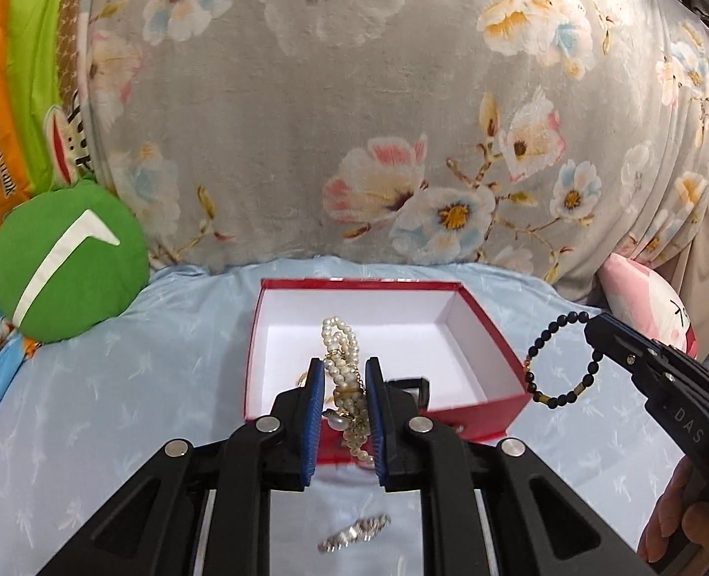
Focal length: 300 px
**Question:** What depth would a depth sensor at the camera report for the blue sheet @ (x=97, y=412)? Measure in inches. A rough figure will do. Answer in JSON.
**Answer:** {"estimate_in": 11}

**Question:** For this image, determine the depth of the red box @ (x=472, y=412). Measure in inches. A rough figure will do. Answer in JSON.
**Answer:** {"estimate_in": 11}

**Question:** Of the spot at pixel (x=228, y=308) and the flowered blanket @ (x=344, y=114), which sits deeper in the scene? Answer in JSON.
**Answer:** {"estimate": "spot at pixel (x=228, y=308)"}

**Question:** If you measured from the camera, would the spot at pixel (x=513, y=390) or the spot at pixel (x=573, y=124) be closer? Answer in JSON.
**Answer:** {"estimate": "spot at pixel (x=513, y=390)"}

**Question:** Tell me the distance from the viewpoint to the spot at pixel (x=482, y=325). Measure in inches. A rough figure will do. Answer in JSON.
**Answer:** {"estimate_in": 17}

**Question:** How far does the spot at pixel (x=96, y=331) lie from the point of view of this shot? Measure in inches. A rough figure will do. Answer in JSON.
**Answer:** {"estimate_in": 15}

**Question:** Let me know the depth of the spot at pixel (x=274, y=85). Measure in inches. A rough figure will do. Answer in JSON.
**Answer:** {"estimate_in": 15}

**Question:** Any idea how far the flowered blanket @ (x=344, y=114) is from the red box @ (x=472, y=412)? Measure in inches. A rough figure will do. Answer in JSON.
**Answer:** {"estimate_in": 18}

